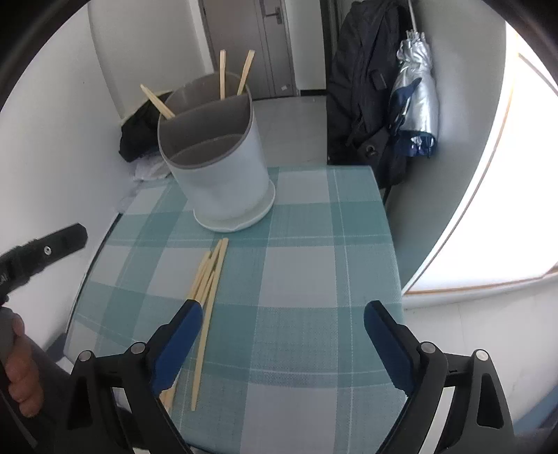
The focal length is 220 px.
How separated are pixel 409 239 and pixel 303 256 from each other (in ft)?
1.04

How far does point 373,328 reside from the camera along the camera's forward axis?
9.4cm

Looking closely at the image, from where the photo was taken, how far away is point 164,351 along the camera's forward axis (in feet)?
0.22

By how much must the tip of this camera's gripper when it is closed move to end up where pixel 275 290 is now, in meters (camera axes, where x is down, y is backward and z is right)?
(0.010, -0.077, -0.011)

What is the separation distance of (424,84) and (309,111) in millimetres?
1638

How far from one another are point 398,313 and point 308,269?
100mm

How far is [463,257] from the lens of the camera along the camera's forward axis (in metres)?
0.32

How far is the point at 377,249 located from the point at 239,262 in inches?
5.97

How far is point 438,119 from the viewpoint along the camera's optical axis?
0.23 metres

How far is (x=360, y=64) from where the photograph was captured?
237 millimetres

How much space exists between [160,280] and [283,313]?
0.16 meters

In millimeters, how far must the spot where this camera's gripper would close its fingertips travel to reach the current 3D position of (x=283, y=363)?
73

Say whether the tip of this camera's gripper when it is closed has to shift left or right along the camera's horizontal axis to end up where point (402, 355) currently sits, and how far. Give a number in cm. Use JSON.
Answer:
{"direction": "right", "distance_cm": 4.4}

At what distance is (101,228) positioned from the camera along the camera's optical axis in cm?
80.2

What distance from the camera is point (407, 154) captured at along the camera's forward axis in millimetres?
285

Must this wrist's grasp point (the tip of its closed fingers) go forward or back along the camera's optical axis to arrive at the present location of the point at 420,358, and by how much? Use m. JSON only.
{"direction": "back", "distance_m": 0.068}

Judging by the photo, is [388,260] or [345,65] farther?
[345,65]

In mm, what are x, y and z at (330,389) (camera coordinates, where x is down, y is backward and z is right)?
(119, -142, 36)

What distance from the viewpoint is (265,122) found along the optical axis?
4.956 ft

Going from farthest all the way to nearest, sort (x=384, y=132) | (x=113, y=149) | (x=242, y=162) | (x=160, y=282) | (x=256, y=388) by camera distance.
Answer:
(x=113, y=149) > (x=384, y=132) > (x=160, y=282) > (x=242, y=162) > (x=256, y=388)

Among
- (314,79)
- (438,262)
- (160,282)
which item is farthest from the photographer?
(314,79)

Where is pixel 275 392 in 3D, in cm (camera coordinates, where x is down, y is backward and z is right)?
(12.3, -14.5, -0.9)

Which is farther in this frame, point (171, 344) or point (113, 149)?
point (113, 149)

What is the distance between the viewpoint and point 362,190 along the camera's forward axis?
0.914 feet

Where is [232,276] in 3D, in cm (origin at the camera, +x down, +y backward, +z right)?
(3.7, -22.2, -5.6)

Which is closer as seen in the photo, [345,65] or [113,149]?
[345,65]
